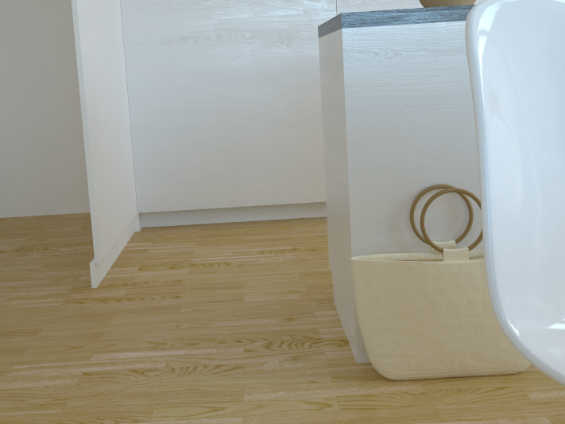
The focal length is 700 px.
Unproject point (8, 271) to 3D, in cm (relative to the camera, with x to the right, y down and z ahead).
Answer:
(-121, 26, 307)

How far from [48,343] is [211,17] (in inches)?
76.4

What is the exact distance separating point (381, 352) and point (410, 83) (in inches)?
27.5

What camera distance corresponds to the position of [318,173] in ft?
12.1

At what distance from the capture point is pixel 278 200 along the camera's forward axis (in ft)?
12.2

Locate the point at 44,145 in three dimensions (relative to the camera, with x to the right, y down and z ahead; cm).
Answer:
(-145, -40, 420)

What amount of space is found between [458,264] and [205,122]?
6.86 feet

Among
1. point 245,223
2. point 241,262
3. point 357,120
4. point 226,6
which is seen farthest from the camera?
point 245,223

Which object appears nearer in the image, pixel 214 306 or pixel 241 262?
pixel 214 306

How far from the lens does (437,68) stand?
1.84m

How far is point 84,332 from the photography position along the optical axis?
2.31 metres

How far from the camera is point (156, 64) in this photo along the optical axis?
3545 millimetres

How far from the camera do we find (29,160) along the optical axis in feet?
13.8

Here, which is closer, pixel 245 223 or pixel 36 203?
pixel 245 223

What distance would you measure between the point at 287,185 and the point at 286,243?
0.49 m

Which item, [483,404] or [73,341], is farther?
[73,341]

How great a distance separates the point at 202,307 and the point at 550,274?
171 centimetres

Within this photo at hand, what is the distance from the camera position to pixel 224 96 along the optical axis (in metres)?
3.60

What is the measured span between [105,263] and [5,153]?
166 cm

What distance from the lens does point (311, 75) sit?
142 inches

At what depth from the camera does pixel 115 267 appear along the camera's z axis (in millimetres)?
3051

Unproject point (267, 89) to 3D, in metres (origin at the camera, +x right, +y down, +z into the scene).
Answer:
(-0.08, -0.63, 3.60)

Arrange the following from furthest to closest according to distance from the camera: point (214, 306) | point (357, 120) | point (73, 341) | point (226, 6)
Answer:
1. point (226, 6)
2. point (214, 306)
3. point (73, 341)
4. point (357, 120)
